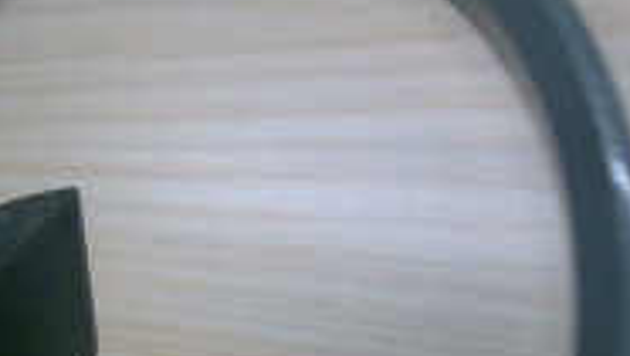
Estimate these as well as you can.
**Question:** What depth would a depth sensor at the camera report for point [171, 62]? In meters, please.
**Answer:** 0.189 m

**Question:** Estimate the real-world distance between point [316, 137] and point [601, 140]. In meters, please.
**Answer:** 0.062 m

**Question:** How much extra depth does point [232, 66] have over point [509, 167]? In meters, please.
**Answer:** 0.040 m

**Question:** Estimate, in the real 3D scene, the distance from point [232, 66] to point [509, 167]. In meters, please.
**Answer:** 0.074 m

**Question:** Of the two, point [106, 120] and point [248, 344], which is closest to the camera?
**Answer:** Point [248, 344]

